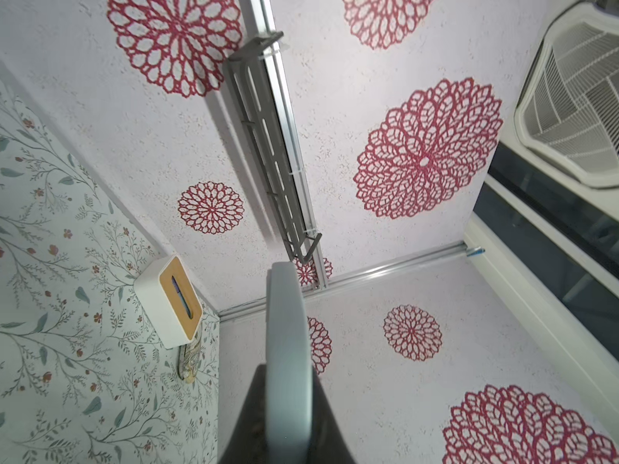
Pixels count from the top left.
nearest to cam (the spot at (173,297)|the spot at (484,301)): the spot at (173,297)
the spot at (373,19) observed depth: 0.472 metres
farther item, the spot at (459,404) vs the spot at (445,207): the spot at (445,207)
the spot at (300,265)/the spot at (429,62) closer to camera: the spot at (429,62)
